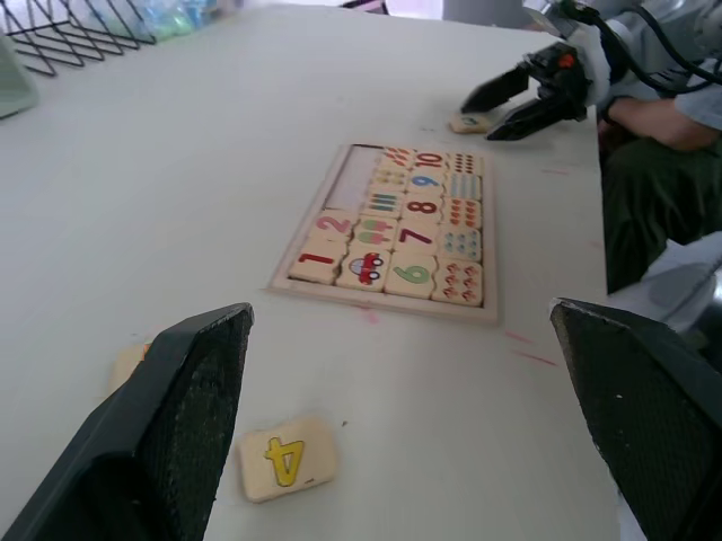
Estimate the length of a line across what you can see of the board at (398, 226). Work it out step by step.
True span ~ 12.8 cm
Opposite edges: (307, 214), (496, 240)
Span in the image = sqrt((496 - 307)**2 + (240 - 214)**2) = 191 px
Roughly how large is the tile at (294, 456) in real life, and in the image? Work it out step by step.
True span ~ 3.8 cm
Opposite edges: (241, 471), (335, 445)
Span in the image = sqrt((335 - 241)**2 + (471 - 445)**2) = 98 px
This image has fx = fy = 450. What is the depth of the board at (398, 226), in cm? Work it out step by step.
Distance from the camera = focal length * true span / span in the image = 450 * 12.8 / 191 = 30.2 cm
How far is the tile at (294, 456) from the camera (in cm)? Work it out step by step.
Distance from the camera = focal length * true span / span in the image = 450 * 3.8 / 98 = 17.4 cm
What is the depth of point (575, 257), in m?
0.286
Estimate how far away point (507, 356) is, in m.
0.223
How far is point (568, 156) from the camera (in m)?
0.391
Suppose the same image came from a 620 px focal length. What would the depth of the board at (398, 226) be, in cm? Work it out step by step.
Distance from the camera = focal length * true span / span in the image = 620 * 12.8 / 191 = 41.5 cm
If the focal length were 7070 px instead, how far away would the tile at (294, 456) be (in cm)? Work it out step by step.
Distance from the camera = focal length * true span / span in the image = 7070 * 3.8 / 98 = 274.1 cm
